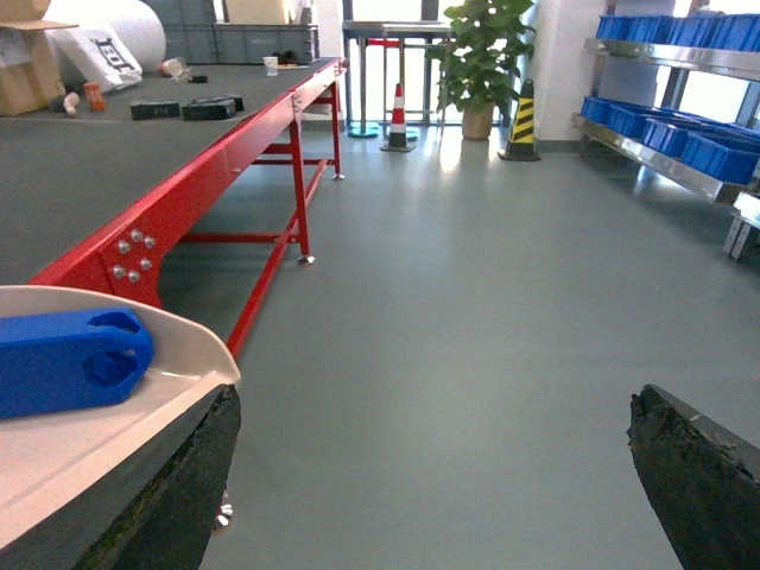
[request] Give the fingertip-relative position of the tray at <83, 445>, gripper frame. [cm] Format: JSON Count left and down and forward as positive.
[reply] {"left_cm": 16.5, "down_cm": 11.6, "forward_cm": 9.0}
